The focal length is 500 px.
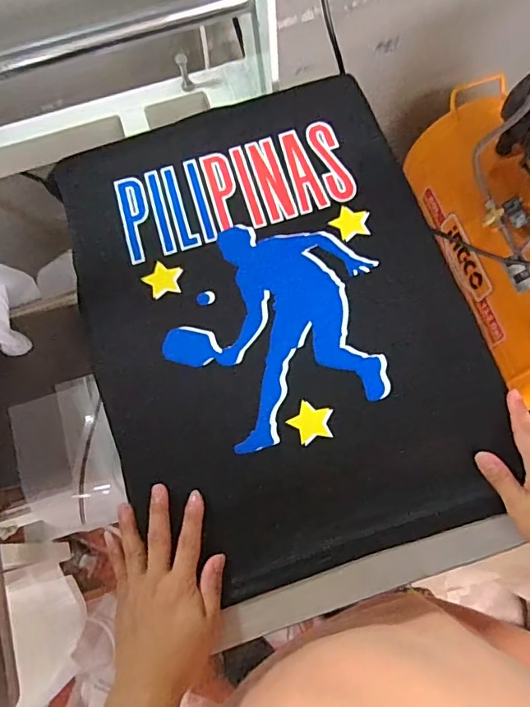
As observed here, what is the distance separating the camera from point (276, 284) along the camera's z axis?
560mm

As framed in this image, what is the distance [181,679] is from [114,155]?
1.913ft

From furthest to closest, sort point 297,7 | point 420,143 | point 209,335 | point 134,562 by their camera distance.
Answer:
point 420,143
point 297,7
point 209,335
point 134,562

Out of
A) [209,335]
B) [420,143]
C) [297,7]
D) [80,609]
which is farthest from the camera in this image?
[420,143]

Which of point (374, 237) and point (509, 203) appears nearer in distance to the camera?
point (374, 237)

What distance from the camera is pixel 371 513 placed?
0.48 m

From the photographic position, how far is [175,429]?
0.51 meters

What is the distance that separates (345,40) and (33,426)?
0.88 metres

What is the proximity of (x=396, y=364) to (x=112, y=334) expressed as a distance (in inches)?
12.15

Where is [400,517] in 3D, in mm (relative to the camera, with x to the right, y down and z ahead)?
(132, 159, 475)

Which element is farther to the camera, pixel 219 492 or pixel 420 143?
pixel 420 143

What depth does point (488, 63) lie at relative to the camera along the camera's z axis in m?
1.22

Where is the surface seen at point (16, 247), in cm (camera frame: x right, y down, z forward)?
(-52.5, -22.3, 108.4)

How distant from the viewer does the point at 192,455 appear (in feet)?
1.63

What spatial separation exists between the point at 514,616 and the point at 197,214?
4.004ft

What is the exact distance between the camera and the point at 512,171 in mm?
946

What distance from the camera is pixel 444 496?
18.69 inches

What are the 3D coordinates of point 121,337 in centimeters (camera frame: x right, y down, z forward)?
(-15.6, -1.6, 55.2)

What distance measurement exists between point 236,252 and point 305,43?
0.62m

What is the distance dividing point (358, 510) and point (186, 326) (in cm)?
26.3

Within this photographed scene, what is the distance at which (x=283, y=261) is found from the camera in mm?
570

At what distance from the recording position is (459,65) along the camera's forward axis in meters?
1.25
